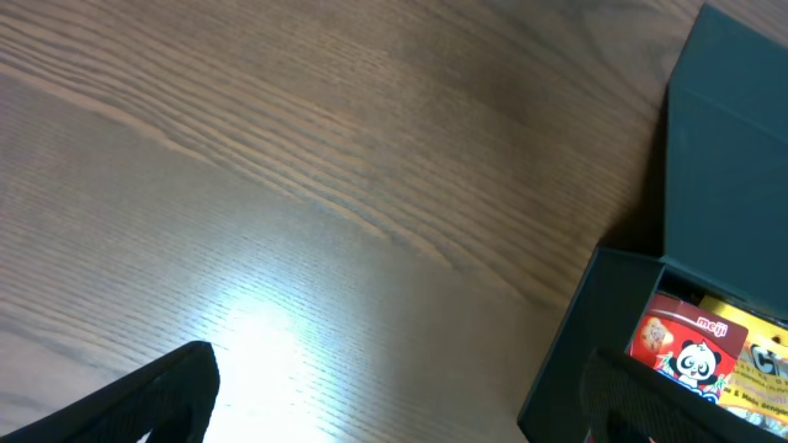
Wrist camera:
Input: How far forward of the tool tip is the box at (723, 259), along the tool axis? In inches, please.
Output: 7.4in.
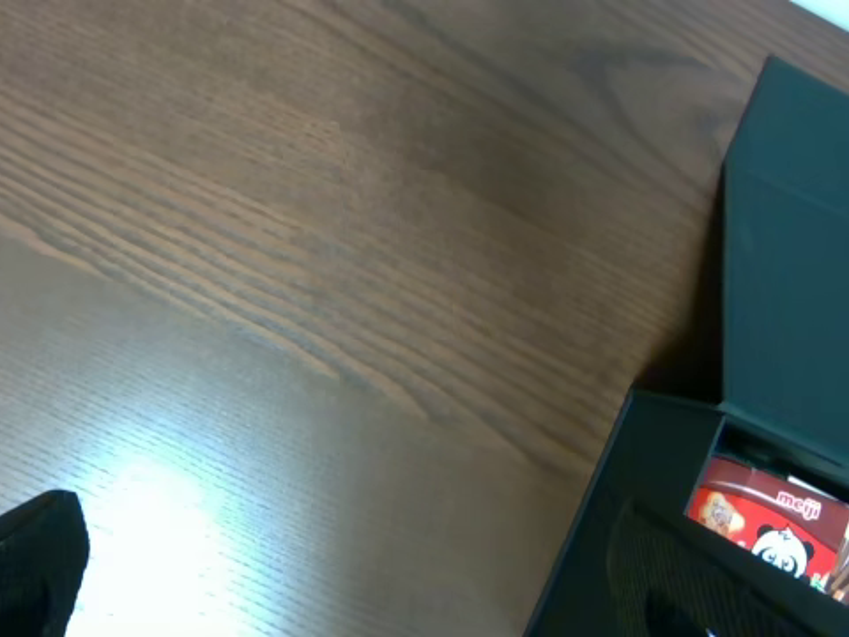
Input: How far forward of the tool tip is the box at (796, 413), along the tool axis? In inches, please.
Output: 7.1in.
